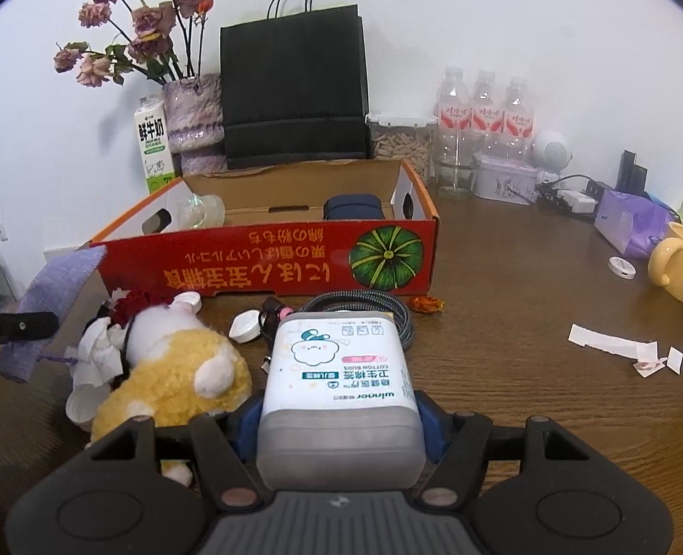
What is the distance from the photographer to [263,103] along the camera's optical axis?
0.54 m

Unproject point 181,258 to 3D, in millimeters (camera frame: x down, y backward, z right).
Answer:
(-20, -278, -140)

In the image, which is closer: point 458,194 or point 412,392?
point 412,392

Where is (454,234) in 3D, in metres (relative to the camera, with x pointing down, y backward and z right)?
(-0.054, -0.402, 0.138)

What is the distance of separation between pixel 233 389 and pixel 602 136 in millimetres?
798

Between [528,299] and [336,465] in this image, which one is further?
[528,299]

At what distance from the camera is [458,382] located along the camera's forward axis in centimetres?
20.7

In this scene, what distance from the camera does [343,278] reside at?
28.3cm

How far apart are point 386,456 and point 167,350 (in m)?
0.13

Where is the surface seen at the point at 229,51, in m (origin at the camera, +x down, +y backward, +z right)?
(-0.411, -0.489, -0.197)

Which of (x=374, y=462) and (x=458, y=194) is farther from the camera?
(x=458, y=194)

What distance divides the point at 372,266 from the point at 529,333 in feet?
0.46

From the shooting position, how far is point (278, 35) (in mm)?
470

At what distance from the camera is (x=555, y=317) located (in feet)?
0.84

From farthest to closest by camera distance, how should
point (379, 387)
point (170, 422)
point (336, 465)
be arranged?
1. point (170, 422)
2. point (379, 387)
3. point (336, 465)

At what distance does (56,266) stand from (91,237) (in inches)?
35.85

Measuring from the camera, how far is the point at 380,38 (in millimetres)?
533

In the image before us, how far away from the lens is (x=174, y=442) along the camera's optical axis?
0.08 m

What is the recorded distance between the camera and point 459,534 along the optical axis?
0.04 meters

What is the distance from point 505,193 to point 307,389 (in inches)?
20.68

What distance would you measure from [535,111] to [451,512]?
71.9cm

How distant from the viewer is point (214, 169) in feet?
2.06

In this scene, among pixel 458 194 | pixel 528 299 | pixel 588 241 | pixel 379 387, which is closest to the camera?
pixel 379 387
